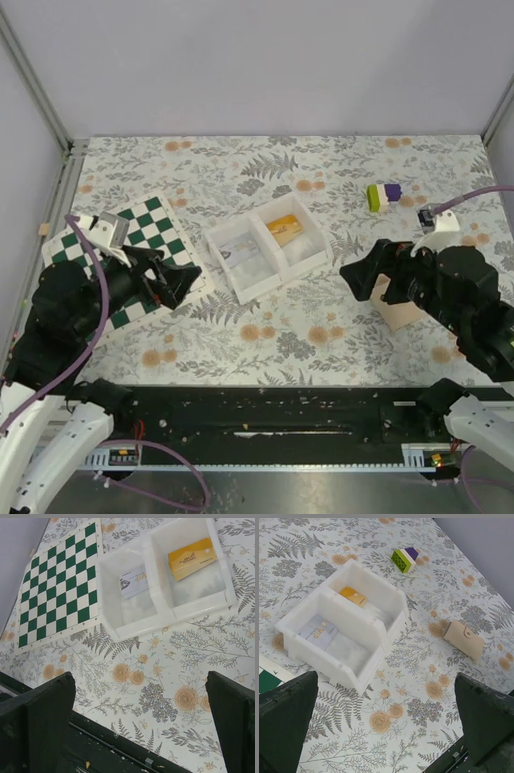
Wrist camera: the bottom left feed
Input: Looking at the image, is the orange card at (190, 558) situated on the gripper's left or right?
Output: right
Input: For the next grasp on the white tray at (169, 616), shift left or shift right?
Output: right
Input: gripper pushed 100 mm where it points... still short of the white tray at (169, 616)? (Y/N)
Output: Y
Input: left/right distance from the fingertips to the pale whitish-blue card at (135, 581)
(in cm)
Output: left: 1.4 cm
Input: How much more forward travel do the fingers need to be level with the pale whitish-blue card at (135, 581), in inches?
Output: 14.1 in
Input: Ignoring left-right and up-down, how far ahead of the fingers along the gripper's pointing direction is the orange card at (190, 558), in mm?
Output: 349 mm
